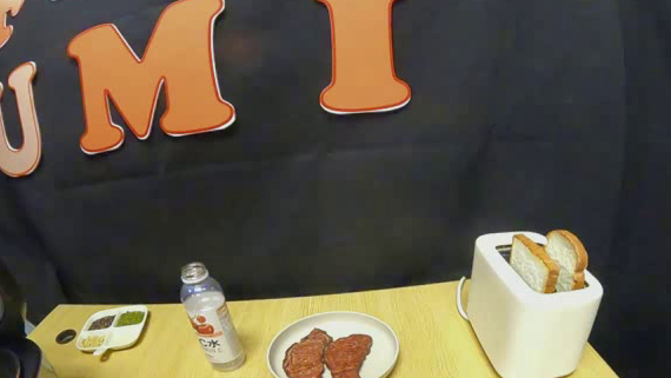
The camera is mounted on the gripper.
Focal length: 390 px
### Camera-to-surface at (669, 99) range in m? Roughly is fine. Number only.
0.50

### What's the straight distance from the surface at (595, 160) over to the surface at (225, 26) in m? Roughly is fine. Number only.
0.75

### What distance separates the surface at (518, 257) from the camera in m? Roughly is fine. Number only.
0.41

